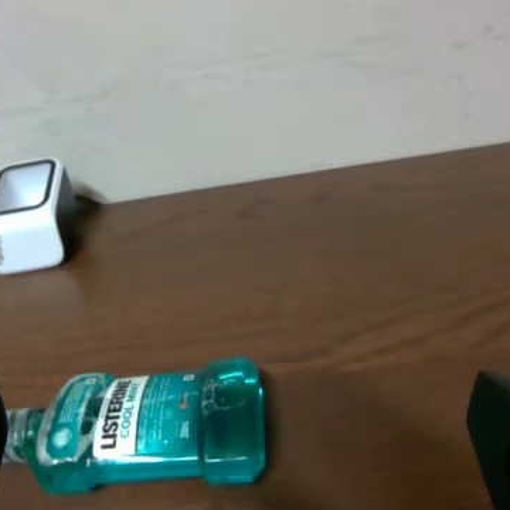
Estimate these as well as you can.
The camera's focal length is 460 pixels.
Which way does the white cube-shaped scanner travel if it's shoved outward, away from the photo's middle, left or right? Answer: Left.
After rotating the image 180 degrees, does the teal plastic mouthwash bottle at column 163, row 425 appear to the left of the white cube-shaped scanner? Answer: Yes.
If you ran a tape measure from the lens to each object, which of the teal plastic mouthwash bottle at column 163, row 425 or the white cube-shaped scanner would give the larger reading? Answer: The white cube-shaped scanner.
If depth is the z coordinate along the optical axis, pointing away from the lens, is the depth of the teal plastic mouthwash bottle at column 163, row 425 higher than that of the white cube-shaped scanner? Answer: No.
